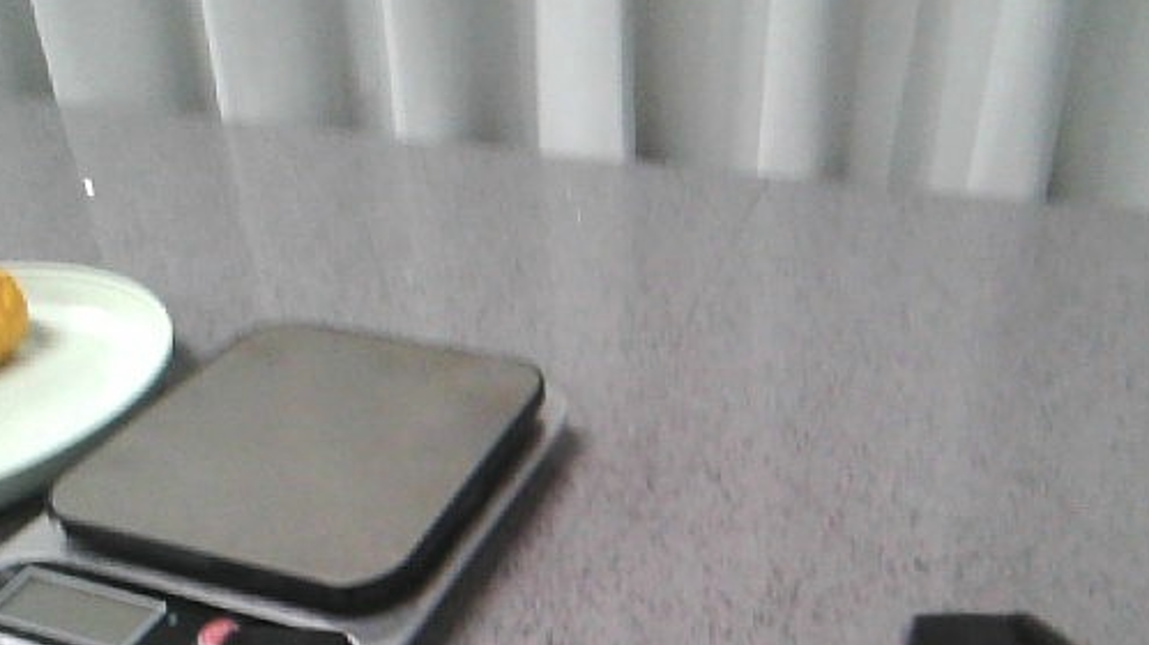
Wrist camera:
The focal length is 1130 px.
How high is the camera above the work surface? around 26 cm
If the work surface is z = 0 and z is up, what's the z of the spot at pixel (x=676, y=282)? around 0 cm
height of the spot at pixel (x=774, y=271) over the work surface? around 0 cm
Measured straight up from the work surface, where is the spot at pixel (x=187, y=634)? around 2 cm
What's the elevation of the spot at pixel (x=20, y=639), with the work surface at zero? around 2 cm
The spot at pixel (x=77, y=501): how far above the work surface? around 4 cm
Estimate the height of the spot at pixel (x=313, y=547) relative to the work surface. around 4 cm
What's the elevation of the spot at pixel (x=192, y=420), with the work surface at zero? around 4 cm
